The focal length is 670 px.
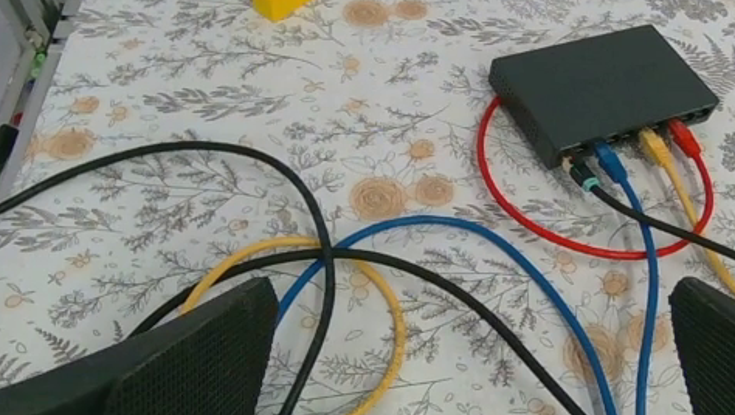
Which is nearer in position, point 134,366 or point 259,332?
point 134,366

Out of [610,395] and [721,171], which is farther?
[721,171]

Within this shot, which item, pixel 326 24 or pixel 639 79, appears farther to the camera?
pixel 326 24

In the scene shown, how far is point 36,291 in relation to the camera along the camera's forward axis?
1.468 ft

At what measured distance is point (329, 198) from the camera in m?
0.480

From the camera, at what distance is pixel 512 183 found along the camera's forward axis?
48.4 centimetres

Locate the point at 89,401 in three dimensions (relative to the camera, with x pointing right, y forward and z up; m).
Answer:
(-0.032, 0.086, -0.023)

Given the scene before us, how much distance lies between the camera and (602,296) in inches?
16.79

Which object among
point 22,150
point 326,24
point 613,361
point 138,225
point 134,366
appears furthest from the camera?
point 326,24

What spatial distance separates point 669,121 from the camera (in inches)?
19.08

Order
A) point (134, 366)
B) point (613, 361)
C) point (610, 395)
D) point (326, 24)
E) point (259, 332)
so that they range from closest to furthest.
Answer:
point (134, 366)
point (259, 332)
point (610, 395)
point (613, 361)
point (326, 24)

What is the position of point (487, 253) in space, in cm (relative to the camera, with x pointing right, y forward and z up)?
(8.3, 45.0, -3.1)

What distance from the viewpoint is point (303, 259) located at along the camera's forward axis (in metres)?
0.442

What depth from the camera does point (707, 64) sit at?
55.3 centimetres

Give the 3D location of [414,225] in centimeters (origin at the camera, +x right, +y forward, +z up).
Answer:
(3.4, 46.5, -1.2)

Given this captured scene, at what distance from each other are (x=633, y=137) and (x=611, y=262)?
0.370 feet

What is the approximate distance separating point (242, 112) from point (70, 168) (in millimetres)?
121

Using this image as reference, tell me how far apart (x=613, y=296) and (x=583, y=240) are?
1.83 inches

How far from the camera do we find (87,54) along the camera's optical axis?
0.569 metres

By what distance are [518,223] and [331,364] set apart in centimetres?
16.1

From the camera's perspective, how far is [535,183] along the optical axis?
1.584ft

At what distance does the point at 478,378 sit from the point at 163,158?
27.2cm

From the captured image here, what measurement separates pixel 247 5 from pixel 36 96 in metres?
0.180
